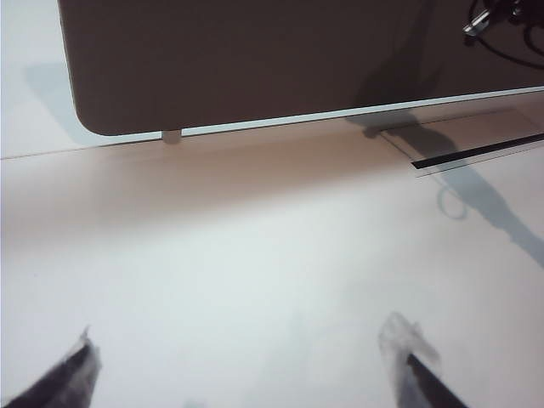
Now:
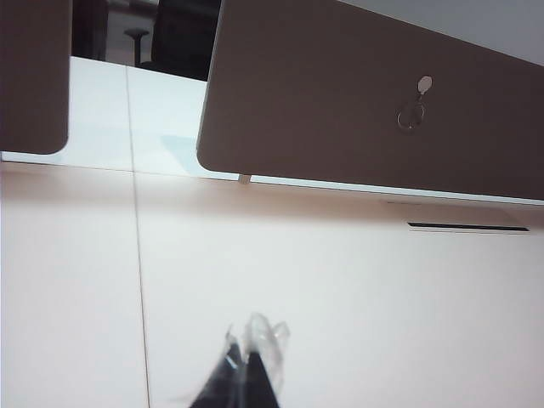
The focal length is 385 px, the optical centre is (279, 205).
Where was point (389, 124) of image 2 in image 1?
[388, 16]
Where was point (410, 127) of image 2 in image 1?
[417, 16]
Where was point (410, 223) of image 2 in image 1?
[414, 164]
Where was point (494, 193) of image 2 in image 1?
[508, 88]
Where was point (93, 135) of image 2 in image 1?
out of view
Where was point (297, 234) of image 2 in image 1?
[264, 231]
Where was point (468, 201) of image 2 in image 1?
[477, 103]
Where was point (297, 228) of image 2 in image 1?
[264, 218]
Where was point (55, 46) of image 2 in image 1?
out of view
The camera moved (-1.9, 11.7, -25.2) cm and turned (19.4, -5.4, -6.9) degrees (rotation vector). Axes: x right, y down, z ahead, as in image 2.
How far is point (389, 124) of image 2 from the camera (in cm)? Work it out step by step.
Same point in image 1: (388, 16)
Lens distortion: small
Without the rotation = (388, 16) rotated by (-19.4, 5.4, 6.9) degrees = (430, 171)
Disparity in y = 171 - 124 = 47 px
Pixels from centre = 171 - 205 = -34 px
Depth = (focal length × move down - pixels from centre × move ahead) / disparity = (385 × 11.7 - (-34) × (-25.2)) / 47 = (4504.5 - 856.8) / 47 = 3647.7 / 47 = 77.6 cm
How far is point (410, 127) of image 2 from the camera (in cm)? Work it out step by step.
Same point in image 1: (417, 16)
Lens distortion: small
Without the rotation = (417, 16) rotated by (-19.4, 5.4, 6.9) degrees = (458, 174)
Disparity in x = 458 - 410 = 48 px
Pixels from centre = 458 - 279 = 179 px
Depth = (focal length × move right - pixels from centre × move ahead) / disparity = (385 × (-1.9) - 179 × (-25.2)) / 48 = (-731.5 - (-4510.8)) / 48 = 3779.3 / 48 = 78.7 cm
